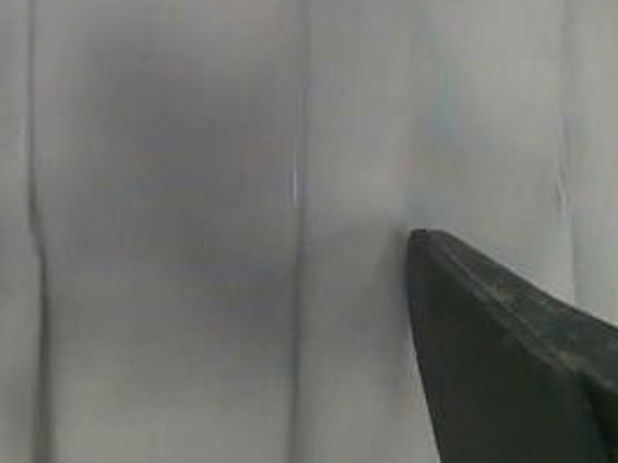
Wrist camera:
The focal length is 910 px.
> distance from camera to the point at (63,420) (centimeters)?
About 15.8 centimeters
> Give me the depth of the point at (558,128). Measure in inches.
About 6.1 inches
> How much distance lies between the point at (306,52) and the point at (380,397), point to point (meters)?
About 0.063 meters
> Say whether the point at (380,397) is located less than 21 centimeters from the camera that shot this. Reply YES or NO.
YES
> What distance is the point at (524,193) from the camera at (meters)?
About 0.157 meters
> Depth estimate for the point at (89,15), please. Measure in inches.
About 5.4 inches
